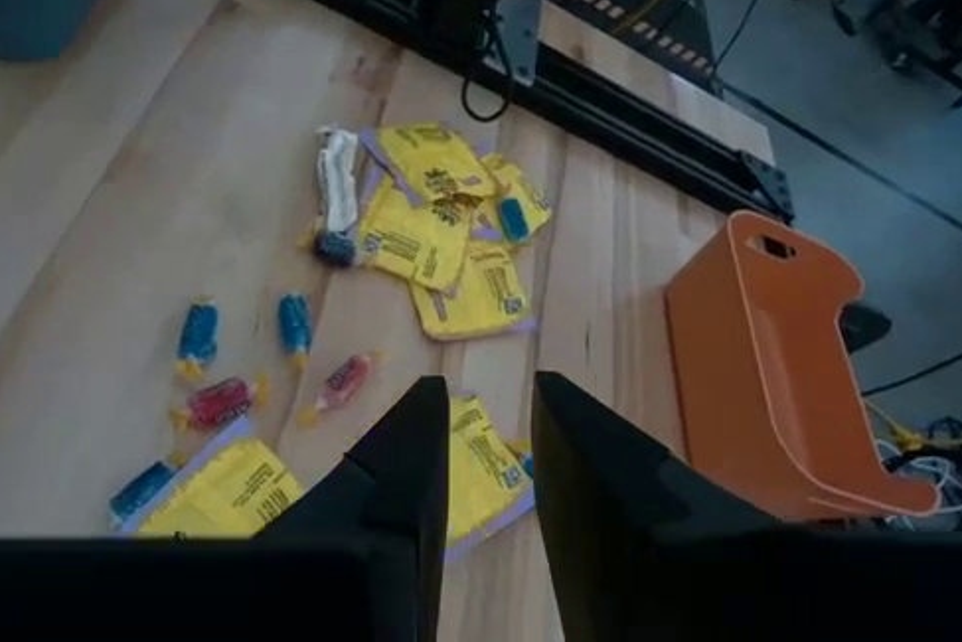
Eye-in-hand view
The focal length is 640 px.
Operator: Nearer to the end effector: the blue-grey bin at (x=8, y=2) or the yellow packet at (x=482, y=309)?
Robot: yellow packet
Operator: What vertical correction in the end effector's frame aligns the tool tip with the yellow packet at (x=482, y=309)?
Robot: 9.9 cm down
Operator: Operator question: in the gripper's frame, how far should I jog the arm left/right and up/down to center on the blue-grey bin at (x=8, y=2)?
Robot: 21.7 cm left and 7.9 cm up
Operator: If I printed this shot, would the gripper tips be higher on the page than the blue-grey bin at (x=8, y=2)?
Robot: no
